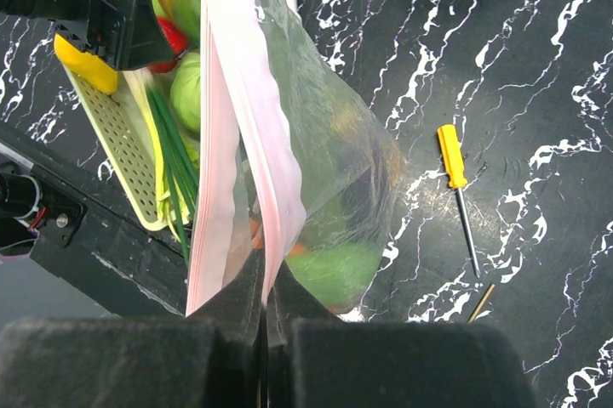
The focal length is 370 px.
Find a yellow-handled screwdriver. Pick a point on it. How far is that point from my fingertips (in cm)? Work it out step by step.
Where the fingertips would meet: at (250, 251), depth ≈ 14.9 cm
Yellow-handled screwdriver: at (445, 132), depth ≈ 39.2 cm
Ahead = object depth - fingertip depth = 39.2 - 14.9 = 24.3 cm
Right of the fingertips ≈ 19.6 cm
Down from the fingertips ≈ -9.8 cm
Straight-line distance = √(ahead² + right² + down²) = √(24.3² + 19.6² + (-9.8)²) = 32.7 cm
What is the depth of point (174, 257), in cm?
48.7
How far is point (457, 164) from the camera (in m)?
0.39
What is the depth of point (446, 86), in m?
0.41
